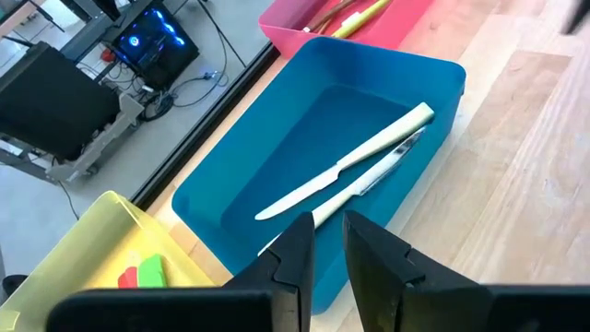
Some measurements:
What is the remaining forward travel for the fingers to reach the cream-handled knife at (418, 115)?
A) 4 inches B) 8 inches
B) 8 inches
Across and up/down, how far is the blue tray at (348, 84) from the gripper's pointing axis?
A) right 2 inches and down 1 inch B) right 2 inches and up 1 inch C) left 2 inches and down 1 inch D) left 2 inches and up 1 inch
B) right 2 inches and up 1 inch
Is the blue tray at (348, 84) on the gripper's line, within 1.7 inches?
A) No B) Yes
A) No
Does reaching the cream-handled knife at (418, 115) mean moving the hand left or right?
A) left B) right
B) right
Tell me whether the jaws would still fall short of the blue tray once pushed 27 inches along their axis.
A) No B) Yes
A) No
